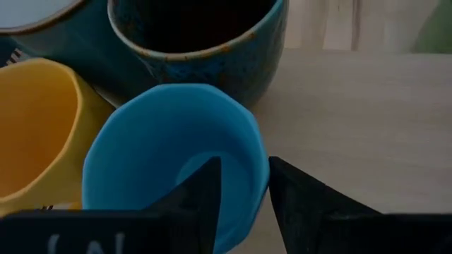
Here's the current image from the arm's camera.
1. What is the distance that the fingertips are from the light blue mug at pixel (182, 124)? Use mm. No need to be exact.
about 49 mm
